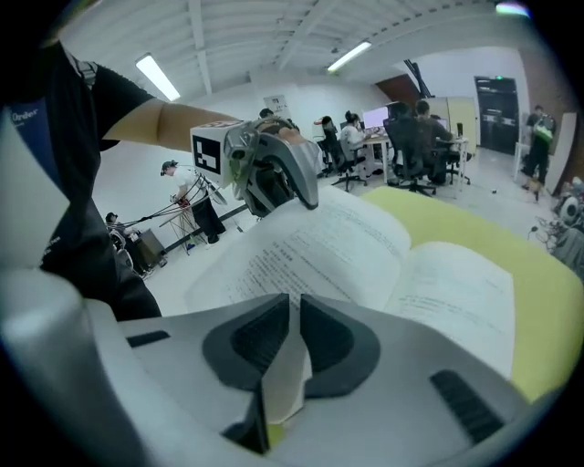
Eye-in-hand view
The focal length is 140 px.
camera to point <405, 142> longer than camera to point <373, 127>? nope
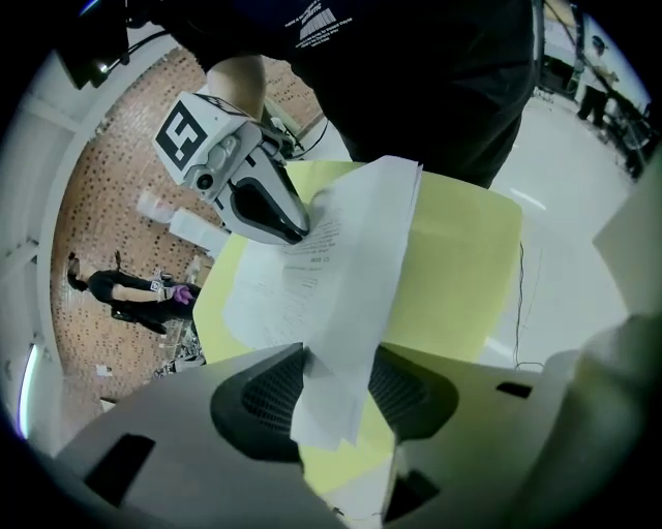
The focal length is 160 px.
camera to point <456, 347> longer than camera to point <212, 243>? nope
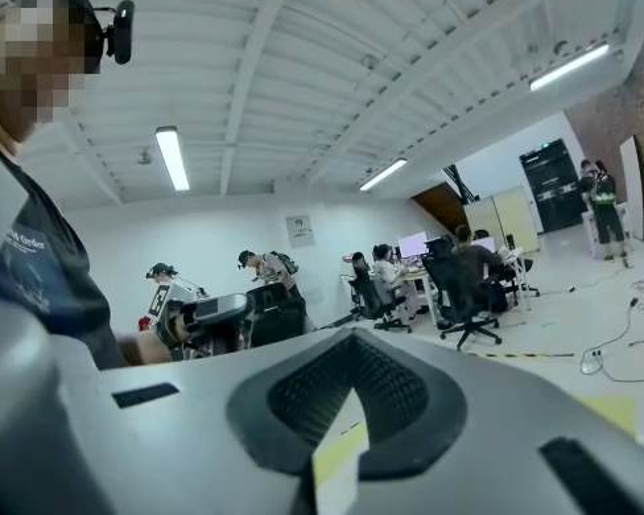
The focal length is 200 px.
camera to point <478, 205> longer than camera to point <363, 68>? yep
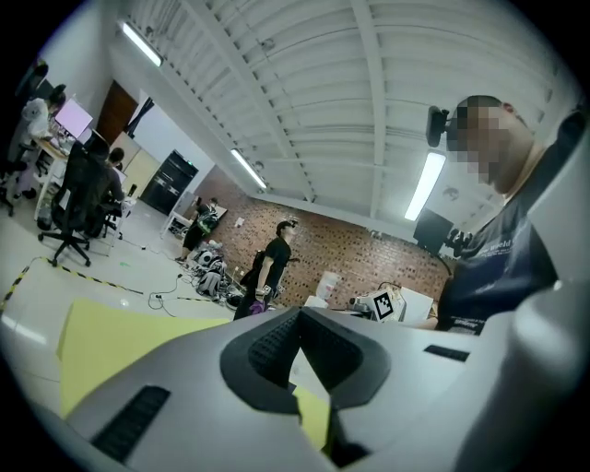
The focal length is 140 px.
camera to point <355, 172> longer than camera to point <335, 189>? nope
